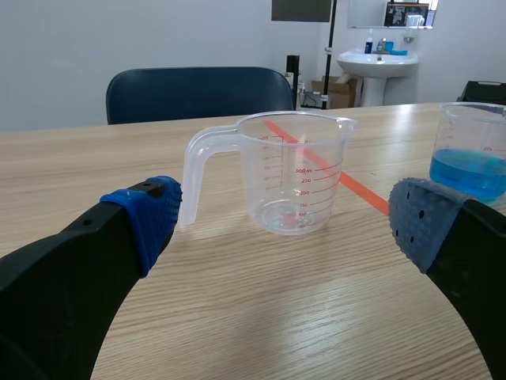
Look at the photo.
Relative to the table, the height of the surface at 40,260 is 11.0 centimetres.
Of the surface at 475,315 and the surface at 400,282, the surface at 400,282 is lower.
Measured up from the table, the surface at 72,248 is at 10.7 centimetres.
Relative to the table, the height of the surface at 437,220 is 10.2 centimetres.
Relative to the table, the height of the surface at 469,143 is 6.0 centimetres.
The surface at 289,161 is 7.2 centimetres above the table.
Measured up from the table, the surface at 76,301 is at 9.4 centimetres.
